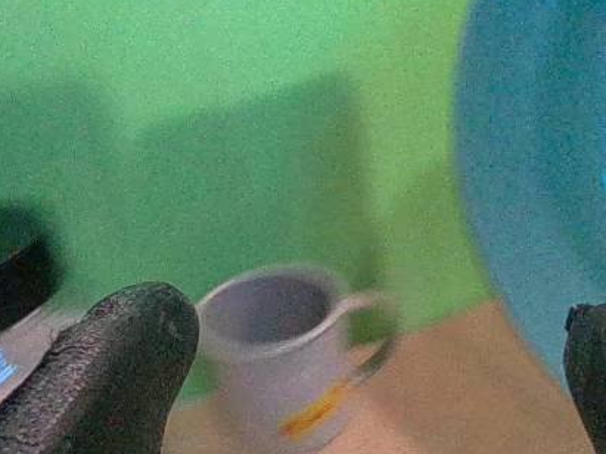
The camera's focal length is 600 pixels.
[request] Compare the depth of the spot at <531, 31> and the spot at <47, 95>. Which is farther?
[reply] The spot at <47, 95>.
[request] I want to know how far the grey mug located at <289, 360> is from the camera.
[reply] 318 mm.
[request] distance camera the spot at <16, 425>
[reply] 65 mm.
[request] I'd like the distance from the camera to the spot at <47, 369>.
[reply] 74 mm.
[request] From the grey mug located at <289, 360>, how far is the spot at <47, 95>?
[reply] 186 mm.
